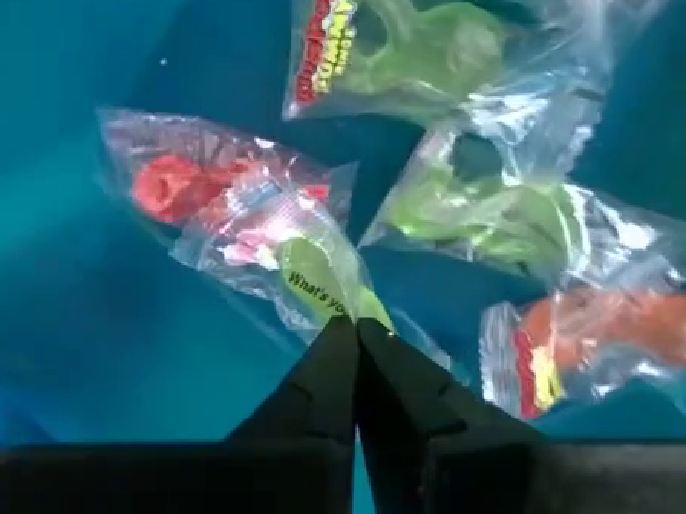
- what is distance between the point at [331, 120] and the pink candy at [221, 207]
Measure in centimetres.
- 3.7 centimetres
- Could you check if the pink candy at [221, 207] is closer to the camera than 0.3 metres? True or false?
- True
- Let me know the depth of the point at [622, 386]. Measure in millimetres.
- 140 millimetres
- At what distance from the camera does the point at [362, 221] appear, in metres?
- 0.136 metres
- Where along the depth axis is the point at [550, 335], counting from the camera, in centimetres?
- 13.5 centimetres
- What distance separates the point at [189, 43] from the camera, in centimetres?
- 12.2 centimetres
